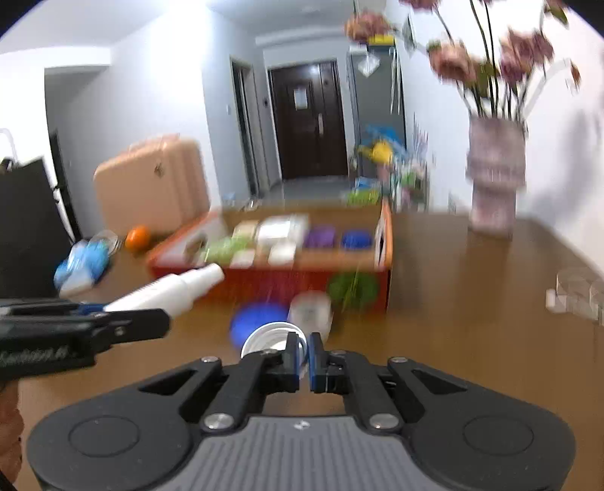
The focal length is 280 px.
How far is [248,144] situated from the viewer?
3.57 m

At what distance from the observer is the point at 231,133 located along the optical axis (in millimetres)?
3025

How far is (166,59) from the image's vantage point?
211.6 centimetres

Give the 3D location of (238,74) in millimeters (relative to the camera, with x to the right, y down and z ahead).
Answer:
(-891, -2687, 3113)

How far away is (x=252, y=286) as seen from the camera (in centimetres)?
32.9

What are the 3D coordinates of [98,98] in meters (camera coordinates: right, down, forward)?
(-2.633, -2.218, 2.376)

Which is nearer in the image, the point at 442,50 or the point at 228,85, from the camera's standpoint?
the point at 442,50

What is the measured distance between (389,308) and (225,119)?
3.26 m

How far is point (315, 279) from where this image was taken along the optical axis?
30.3cm

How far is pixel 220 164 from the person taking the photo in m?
2.83

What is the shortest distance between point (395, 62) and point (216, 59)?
6.510 feet

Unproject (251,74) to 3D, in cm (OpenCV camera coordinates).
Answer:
(-77.3, -292.8, 342.4)

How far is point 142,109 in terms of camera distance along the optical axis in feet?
7.96

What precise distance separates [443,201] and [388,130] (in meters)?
1.21

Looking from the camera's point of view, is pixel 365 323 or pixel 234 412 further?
pixel 365 323

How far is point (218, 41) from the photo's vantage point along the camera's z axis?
7.837 feet

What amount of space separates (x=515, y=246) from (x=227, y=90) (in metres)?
3.46

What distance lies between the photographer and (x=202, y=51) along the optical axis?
84.34 inches

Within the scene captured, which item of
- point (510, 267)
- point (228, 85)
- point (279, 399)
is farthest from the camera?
point (228, 85)

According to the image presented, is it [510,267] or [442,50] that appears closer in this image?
[442,50]

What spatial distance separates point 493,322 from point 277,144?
487.3 cm

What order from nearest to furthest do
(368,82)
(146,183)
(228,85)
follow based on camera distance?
(146,183) < (368,82) < (228,85)

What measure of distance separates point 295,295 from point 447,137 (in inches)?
58.57
